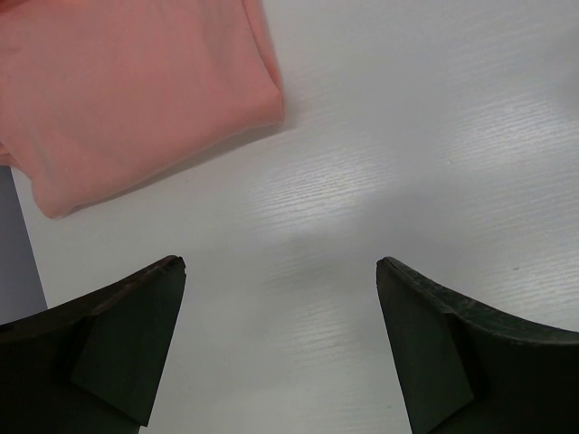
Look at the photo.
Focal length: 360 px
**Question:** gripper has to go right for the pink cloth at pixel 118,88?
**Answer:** no

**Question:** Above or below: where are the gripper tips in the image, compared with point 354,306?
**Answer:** above

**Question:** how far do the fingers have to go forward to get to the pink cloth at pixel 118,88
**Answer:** 132 mm

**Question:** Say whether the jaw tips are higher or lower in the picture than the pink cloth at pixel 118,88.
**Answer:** lower

